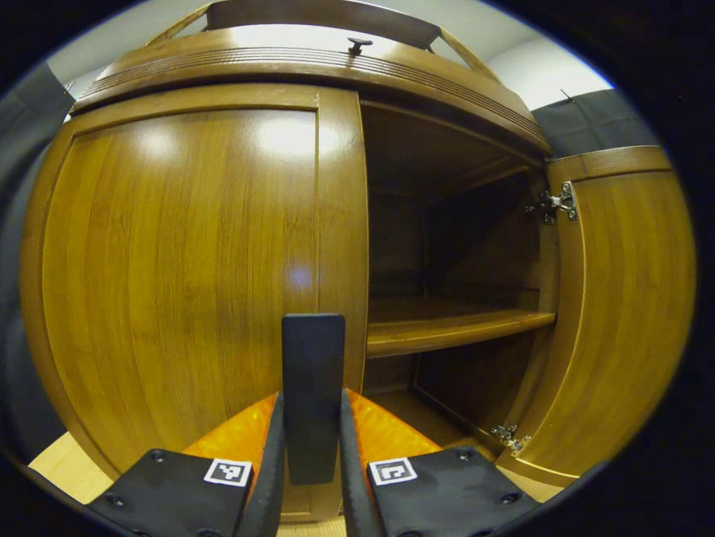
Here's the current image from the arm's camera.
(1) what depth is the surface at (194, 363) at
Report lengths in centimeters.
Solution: 12.3 centimeters
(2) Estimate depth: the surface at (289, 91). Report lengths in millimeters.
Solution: 133 millimeters
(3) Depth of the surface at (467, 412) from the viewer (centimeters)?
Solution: 37.6 centimeters
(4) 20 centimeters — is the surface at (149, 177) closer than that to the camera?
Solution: yes
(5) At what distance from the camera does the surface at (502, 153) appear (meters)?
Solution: 0.241 meters
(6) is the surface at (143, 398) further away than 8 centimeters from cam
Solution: yes
